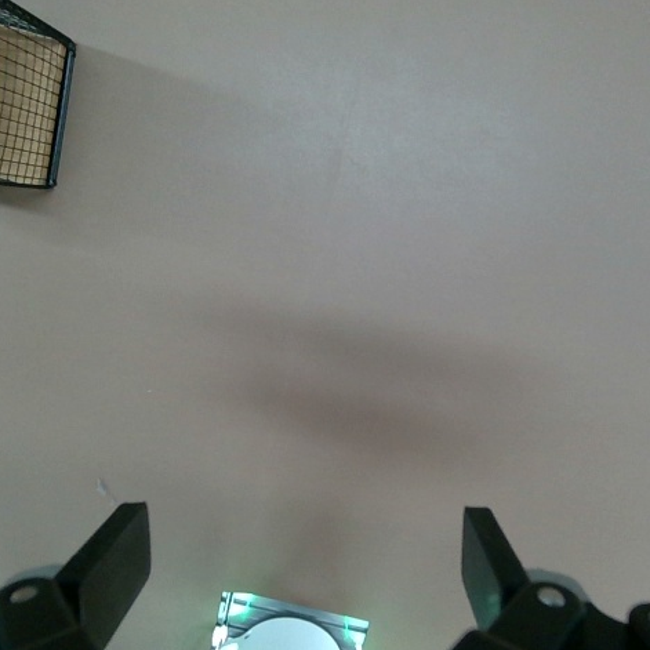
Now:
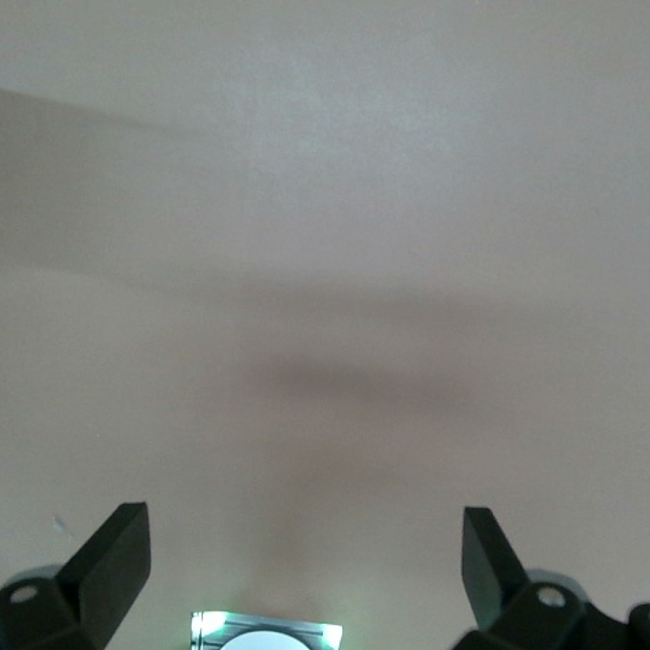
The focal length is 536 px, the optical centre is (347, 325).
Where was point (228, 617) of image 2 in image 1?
[254, 600]
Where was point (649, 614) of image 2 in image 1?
on the gripper
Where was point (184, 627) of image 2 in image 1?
[210, 607]
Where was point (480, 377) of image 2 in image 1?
[539, 385]
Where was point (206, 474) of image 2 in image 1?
[256, 453]
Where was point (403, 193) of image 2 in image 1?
[487, 197]
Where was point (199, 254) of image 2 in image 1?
[281, 234]
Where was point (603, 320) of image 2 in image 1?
out of view
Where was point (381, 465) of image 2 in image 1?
[430, 463]
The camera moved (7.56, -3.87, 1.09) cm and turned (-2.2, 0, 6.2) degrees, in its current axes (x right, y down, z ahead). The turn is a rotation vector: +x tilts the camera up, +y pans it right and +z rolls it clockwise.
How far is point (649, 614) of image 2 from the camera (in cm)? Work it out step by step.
In image 1: it moves with the camera, so can't triangulate
Depth by eye ≈ 9.8 cm
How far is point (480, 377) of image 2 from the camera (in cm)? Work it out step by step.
In image 1: (539, 385)
Lens distortion: small
With the camera's turn undone = (539, 385) rotated by (2.2, 0, -6.2) degrees = (543, 343)
Shift in x = 543 − 480 = 63 px
Pixels from centre = 543 − 347 = 196 px
Depth = (focal length × move right − pixels from centre × move ahead) / shift = (536 × 7.56 − 196 × 1.09) / 63 = (4052.16 − 213.64) / 63 = 3838.52 / 63 = 60.9 cm
